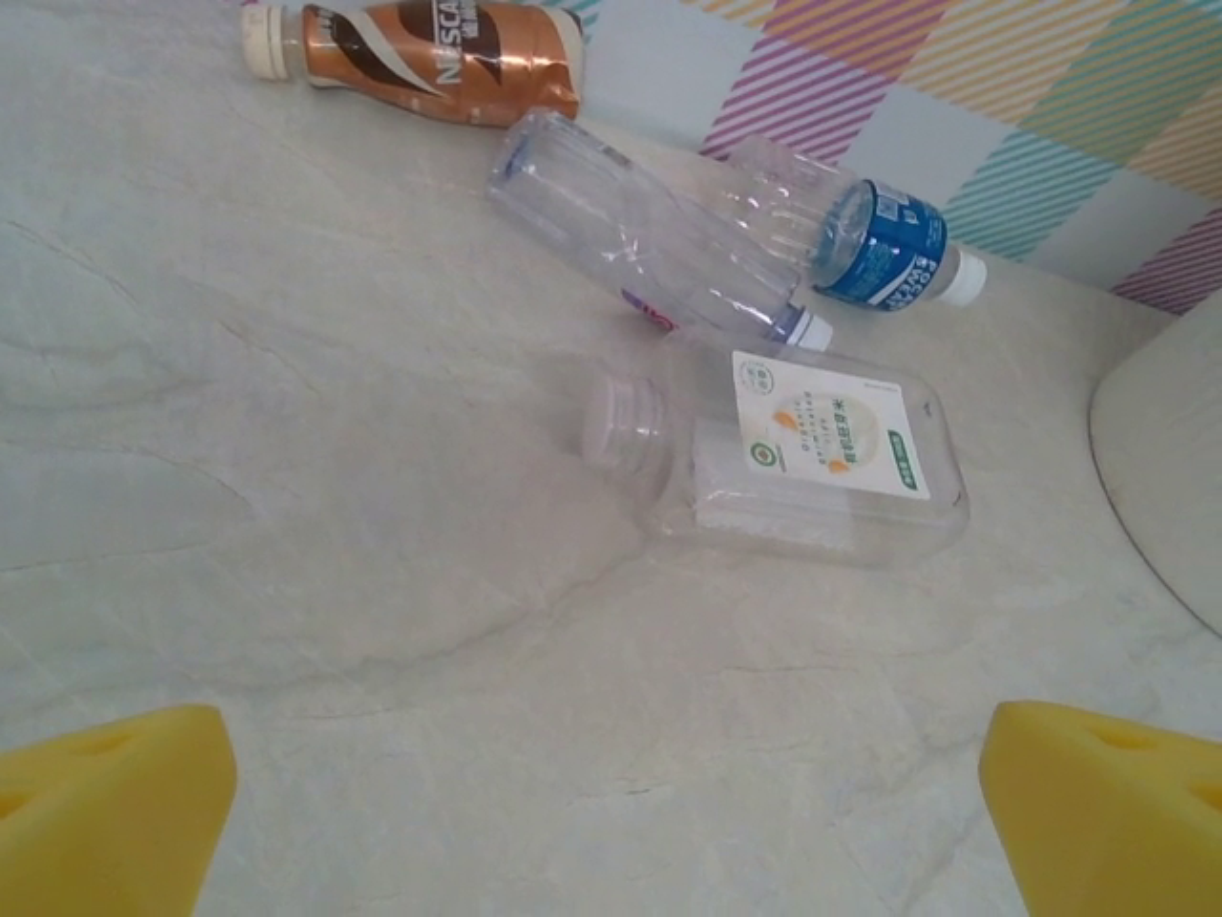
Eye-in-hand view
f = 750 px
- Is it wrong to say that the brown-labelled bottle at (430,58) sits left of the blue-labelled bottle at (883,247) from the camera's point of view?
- No
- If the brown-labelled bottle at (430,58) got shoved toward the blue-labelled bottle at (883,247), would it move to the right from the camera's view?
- Yes
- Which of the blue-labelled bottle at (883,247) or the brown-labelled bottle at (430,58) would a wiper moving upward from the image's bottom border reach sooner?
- The blue-labelled bottle
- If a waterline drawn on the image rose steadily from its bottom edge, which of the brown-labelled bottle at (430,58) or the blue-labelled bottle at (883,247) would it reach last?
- The brown-labelled bottle
